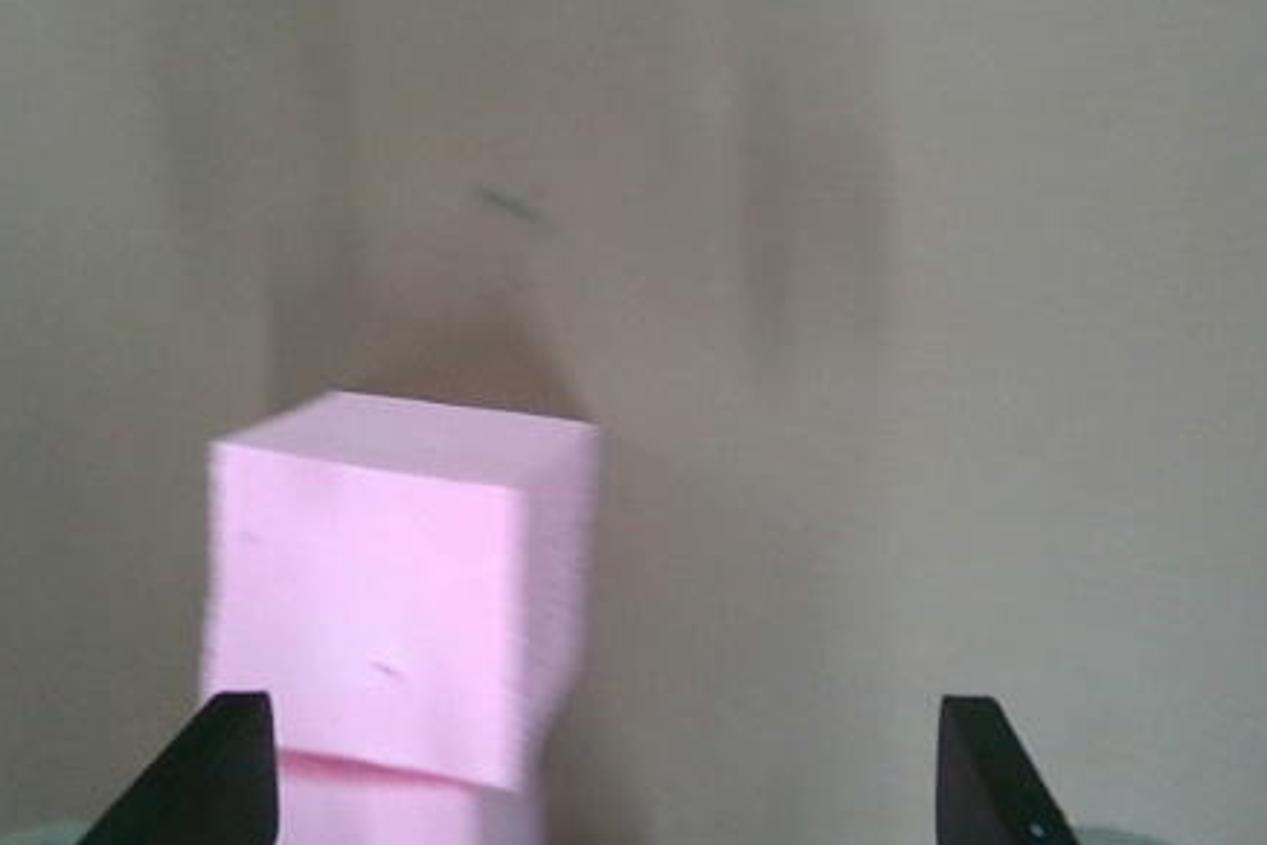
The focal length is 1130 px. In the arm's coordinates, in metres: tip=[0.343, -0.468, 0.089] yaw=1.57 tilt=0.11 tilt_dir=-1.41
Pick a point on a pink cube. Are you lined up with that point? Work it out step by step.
Pink cube: pixel (399, 599)
Where the gripper would land: (681, 554)
Error right in the image ≈ -0.047 m
Error up in the image ≈ 0.008 m, after correcting for the viewing angle (in raw pixels, the point is below the landing spot)
Image right, in the arm's axes = (cos(yaw), sin(yaw)) = (cos(1.57), sin(1.57)) = (0.001, 1.000)
Image up, in the arm's axes = (-sin(yaw), cos(yaw)) = (-1.000, 0.001)
Move = error right * image right + error up * image up = -0.047 * (0.001, 1.000) + 0.008 * (-1.000, 0.001) = (-0.008, -0.047) m
New position = tip + move = (0.343, -0.468) + (-0.008, -0.047) = (0.335, -0.515) m
Length of the move = sqrt((-0.008)^2 + (-0.047)^2) = 0.048 m
Lined up (within 0.02 m)? 0.048 >= 0.02, so no
